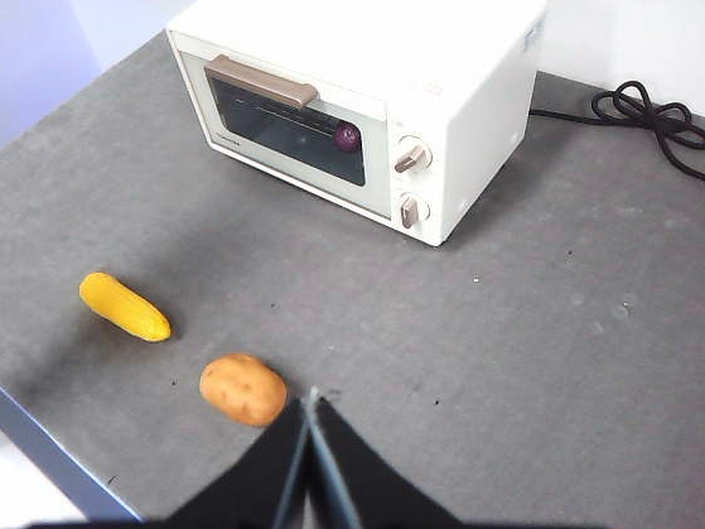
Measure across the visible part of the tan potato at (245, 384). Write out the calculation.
Actual size ≈ 6.0 cm
Opposite edges: (225, 413), (262, 362)
Size in pixels = √((262 − 225)² + (413 − 362)²) = 63 px
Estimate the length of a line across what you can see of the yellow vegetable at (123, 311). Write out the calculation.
Actual size ≈ 4.1 cm
Opposite edges: (115, 323), (136, 293)
Size in pixels = √((136 − 115)² + (323 − 293)²) = 37 px
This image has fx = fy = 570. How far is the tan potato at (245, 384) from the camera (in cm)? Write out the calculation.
Distance from the camera = focal length × actual size / size in pixels = 570 × 6.0 / 63 = 54.3 cm
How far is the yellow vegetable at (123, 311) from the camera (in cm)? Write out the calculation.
Distance from the camera = focal length × actual size / size in pixels = 570 × 4.1 / 37 = 63.2 cm
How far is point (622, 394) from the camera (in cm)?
54.4
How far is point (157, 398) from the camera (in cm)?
60.8
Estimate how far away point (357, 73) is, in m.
0.545
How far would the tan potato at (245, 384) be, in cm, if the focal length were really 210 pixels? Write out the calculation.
Distance from the camera = focal length × actual size / size in pixels = 210 × 6.0 / 63 = 20.0 cm
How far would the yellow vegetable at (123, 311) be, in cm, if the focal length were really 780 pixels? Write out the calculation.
Distance from the camera = focal length × actual size / size in pixels = 780 × 4.1 / 37 = 86.4 cm
